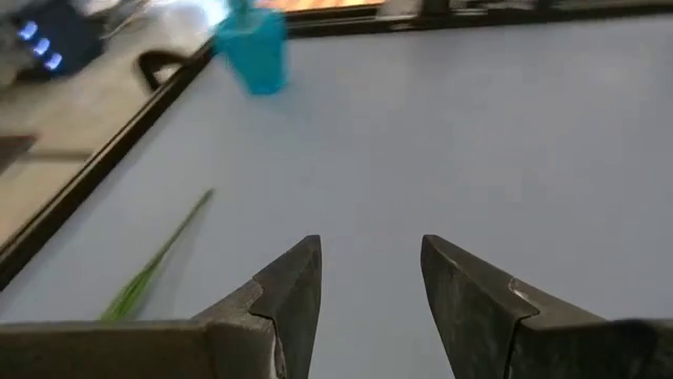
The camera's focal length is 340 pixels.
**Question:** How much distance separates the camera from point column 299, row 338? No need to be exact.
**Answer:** 3 inches

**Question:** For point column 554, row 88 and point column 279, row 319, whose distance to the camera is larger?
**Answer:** Point column 554, row 88

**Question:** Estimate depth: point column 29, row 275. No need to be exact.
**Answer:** 13 inches

